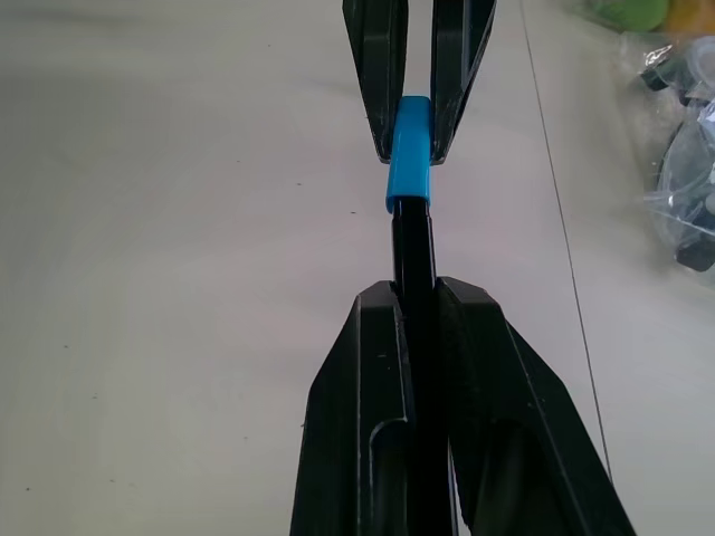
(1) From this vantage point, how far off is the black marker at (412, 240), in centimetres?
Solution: 9.6 centimetres.
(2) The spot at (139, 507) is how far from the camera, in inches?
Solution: 6.5 inches.
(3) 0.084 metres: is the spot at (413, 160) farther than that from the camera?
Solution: Yep.
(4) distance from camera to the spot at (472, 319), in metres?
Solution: 0.072 metres.
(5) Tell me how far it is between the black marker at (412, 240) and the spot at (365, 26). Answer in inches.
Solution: 2.2 inches.
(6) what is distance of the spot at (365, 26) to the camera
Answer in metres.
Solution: 0.109 metres.
